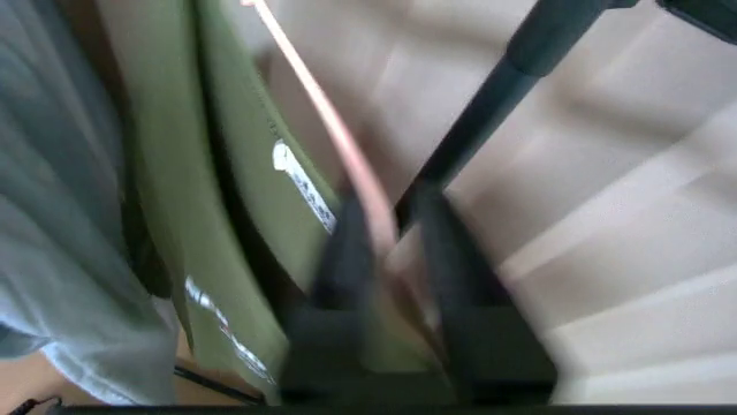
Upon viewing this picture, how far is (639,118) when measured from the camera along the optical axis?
34.9 centimetres

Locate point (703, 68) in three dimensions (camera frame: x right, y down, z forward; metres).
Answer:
(0.274, -0.115, 0.298)

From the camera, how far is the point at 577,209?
1.573ft

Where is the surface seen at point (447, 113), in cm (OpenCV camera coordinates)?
(8.6, -10.2, 39.3)

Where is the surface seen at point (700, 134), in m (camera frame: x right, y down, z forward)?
(0.319, -0.072, 0.350)

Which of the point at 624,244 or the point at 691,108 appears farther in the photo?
the point at 624,244

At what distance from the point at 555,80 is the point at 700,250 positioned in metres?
0.36

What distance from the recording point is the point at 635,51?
0.30 m

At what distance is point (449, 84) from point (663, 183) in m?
0.27

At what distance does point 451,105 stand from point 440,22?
8.7 centimetres

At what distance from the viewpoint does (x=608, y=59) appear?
0.31 meters

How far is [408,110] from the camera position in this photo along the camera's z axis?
0.41 m

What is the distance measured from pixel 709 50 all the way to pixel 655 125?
0.08m

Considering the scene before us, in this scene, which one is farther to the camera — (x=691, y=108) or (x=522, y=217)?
(x=522, y=217)

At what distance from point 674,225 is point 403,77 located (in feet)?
1.29

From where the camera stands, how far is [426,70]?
362 mm

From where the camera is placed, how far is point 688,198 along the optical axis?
1.386 ft

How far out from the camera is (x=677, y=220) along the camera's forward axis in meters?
0.46

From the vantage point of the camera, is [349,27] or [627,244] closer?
[349,27]

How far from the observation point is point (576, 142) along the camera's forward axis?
0.39 metres

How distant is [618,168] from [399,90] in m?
0.26
